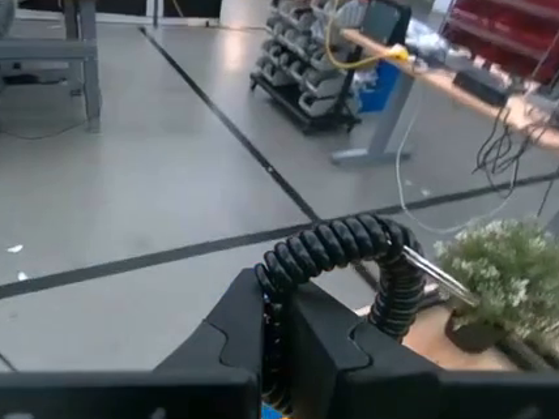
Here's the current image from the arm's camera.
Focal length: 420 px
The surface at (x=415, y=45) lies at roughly 2.44 m from the camera.
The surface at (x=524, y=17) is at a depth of 4.49 m.
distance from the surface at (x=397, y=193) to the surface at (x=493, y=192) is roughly 0.77 m
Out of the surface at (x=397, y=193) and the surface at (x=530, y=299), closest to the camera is the surface at (x=530, y=299).
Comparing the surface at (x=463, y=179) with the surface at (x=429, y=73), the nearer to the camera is the surface at (x=429, y=73).
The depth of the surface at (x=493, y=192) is 3.09 m.
